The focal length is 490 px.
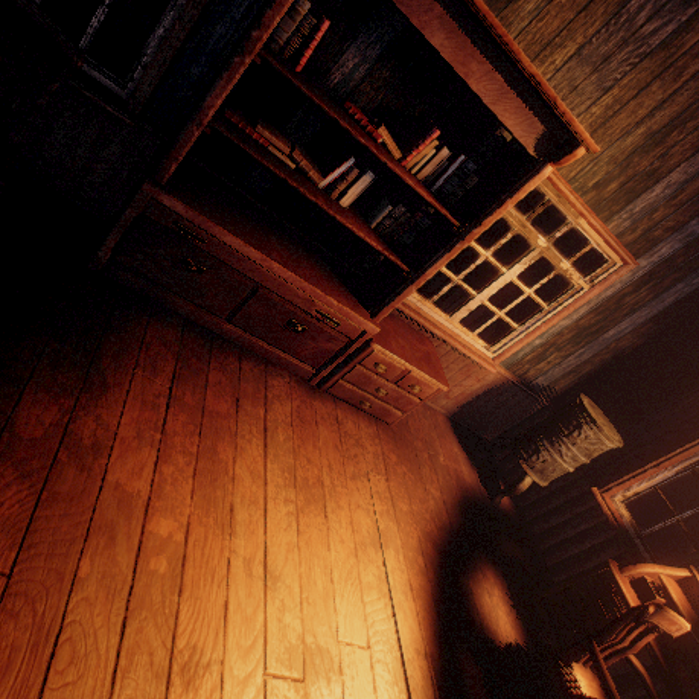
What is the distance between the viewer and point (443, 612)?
3.65 m

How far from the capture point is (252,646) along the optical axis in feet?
8.10

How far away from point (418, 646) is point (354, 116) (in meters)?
3.38

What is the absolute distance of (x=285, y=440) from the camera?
3513 millimetres

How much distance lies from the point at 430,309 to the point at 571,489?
95.3 inches

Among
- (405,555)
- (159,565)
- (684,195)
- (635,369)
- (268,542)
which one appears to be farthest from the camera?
(635,369)

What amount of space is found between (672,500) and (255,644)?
1201cm

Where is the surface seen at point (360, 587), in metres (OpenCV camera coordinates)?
(0.05, 1.47, 3.21)

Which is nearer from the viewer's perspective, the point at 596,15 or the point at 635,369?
the point at 596,15

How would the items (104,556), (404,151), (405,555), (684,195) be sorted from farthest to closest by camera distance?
(684,195)
(405,555)
(404,151)
(104,556)

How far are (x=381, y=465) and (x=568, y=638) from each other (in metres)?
1.91

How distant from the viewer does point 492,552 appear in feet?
15.2

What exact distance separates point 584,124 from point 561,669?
370cm

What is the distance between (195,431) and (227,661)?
3.87 ft

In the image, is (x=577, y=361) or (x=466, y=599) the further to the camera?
(x=577, y=361)

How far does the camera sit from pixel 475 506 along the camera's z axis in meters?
4.93

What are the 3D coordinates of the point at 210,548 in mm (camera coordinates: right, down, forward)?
(-729, 1028, 2602)

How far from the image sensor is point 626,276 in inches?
183

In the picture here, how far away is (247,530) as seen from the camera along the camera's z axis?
2836mm

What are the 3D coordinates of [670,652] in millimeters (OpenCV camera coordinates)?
(2243, 2109, 3789)

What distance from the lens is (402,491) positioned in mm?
4188

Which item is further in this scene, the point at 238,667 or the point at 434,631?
the point at 434,631

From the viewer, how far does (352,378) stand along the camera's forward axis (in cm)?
415
